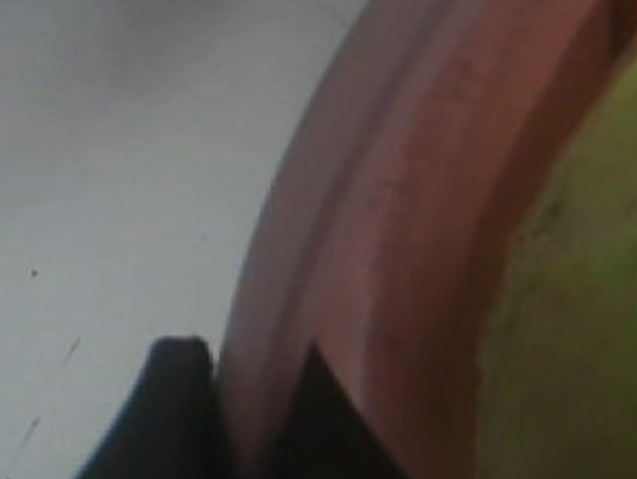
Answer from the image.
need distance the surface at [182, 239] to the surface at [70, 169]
About 3.7 centimeters.
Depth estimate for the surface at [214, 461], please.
About 10.1 centimeters.
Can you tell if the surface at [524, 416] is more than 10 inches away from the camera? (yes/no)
No.
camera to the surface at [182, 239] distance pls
About 28.2 centimeters.
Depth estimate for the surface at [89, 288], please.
About 27.5 centimeters.
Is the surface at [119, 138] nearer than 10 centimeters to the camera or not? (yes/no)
No.
